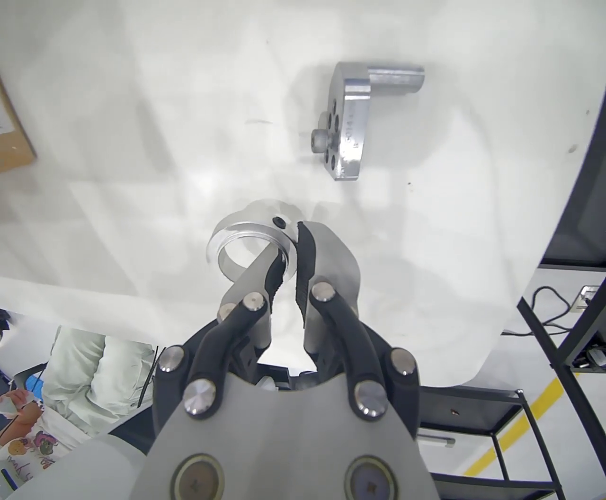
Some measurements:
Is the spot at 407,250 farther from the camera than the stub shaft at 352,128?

yes

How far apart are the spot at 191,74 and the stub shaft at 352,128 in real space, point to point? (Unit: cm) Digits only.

8.6

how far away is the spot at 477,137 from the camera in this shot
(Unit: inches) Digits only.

3.6

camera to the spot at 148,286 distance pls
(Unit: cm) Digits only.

21.4

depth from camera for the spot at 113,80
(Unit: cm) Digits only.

11.7

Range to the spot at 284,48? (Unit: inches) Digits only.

3.7

